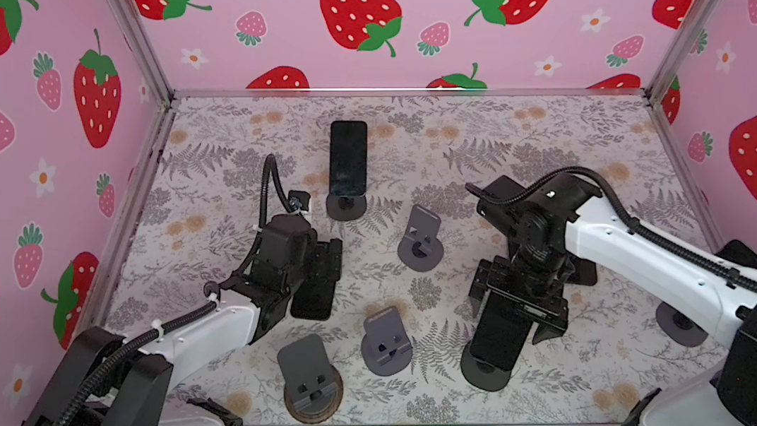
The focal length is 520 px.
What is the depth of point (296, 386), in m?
0.756
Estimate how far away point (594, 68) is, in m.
1.220
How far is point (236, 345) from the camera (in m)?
0.598
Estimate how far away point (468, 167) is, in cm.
110.2
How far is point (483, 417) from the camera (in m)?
0.795
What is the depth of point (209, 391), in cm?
82.0
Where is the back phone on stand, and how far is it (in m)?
(348, 140), 0.991 m
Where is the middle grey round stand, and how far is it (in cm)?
(421, 249), 91.4 cm
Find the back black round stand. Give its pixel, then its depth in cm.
(340, 206), 103.3 cm
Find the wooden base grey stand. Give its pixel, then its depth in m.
(314, 389), 0.760 m
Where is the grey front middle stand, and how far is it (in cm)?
(386, 348), 80.7 cm
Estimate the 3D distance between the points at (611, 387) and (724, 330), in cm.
43.5
